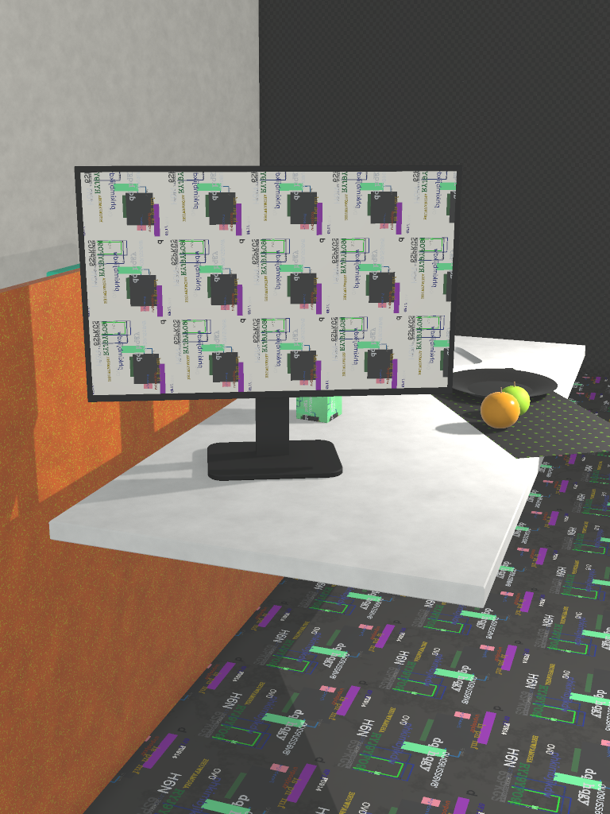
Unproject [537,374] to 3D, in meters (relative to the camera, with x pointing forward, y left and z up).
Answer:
(2.229, -0.502, 0.071)

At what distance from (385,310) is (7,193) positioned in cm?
304.1

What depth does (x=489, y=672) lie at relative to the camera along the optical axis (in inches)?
95.28

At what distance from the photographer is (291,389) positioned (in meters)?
1.70

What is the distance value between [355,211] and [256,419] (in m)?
0.38

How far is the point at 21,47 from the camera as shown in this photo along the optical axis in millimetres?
4239

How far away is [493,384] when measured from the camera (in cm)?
220.5

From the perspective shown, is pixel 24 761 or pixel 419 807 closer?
pixel 24 761

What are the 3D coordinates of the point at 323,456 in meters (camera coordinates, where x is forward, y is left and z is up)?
(1.730, -0.031, -0.083)

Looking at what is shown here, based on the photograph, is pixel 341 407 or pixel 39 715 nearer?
pixel 39 715

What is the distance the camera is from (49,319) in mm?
1668

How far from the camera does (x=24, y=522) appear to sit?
5.433 feet

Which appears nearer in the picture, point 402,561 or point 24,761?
point 402,561

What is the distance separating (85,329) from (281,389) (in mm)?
329

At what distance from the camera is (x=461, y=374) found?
2238mm

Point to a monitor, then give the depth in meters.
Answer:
[268, 292], 1.647 meters

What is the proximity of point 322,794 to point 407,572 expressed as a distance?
0.86 meters

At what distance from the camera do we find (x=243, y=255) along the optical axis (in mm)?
1627
